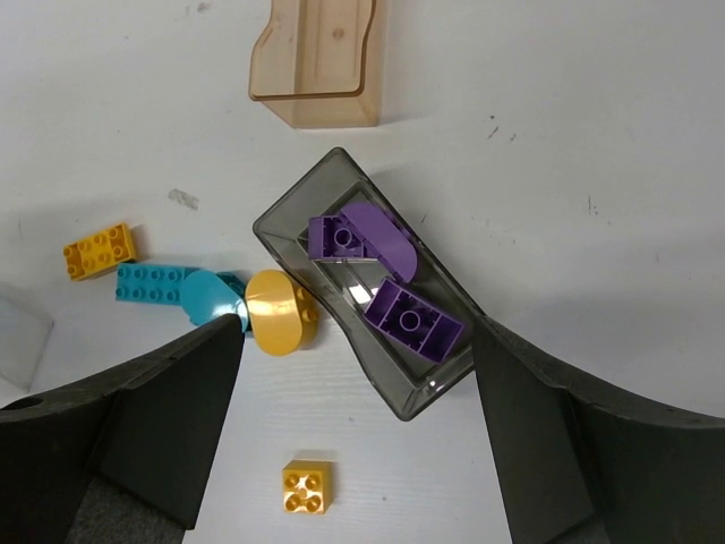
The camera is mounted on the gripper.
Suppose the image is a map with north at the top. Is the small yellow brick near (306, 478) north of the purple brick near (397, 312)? No.
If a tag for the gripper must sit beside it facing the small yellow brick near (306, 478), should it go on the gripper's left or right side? Left.
